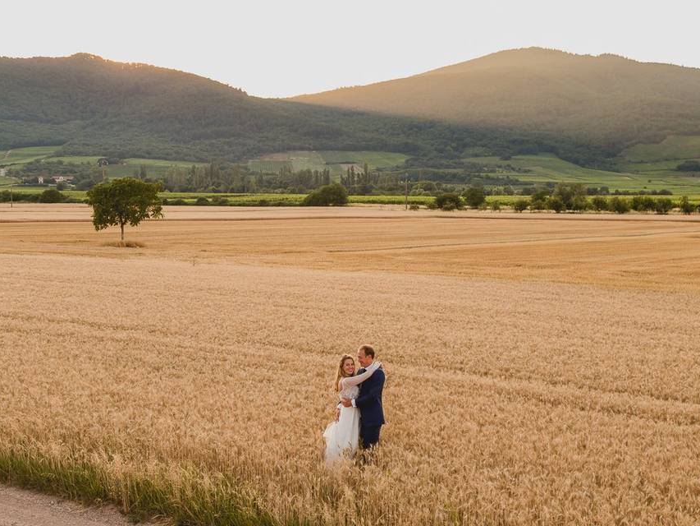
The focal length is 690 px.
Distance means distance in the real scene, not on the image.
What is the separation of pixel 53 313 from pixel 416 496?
20524 millimetres

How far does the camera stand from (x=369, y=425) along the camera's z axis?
37.7 ft

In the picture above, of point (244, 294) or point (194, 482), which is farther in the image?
point (244, 294)

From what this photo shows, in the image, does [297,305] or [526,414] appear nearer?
[526,414]

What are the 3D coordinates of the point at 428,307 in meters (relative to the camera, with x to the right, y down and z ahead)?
(3.34, 1.89, 29.04)

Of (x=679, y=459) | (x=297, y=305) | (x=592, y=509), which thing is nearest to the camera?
(x=592, y=509)

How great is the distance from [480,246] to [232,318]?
47.2 m

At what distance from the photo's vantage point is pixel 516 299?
32.1m

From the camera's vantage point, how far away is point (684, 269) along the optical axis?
47.7 meters

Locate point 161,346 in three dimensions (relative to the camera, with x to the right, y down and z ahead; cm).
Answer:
(-559, 247, 2054)

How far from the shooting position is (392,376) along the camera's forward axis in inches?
681

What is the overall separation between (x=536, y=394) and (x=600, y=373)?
291 cm

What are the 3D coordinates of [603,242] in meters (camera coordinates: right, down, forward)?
(27.81, -2.29, 74.84)

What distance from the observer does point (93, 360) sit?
18.8m

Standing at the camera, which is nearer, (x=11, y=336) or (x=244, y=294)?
(x=11, y=336)

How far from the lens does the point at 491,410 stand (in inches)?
555

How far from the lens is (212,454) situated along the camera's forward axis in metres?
11.4

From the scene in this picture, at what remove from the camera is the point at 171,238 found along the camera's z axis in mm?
77086

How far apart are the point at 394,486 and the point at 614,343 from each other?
13.7 meters

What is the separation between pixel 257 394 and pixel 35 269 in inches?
1273

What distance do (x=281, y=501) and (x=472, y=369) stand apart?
30.5 feet

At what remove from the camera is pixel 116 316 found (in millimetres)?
25636

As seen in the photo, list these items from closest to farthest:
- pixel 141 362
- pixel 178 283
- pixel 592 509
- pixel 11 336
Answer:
pixel 592 509, pixel 141 362, pixel 11 336, pixel 178 283
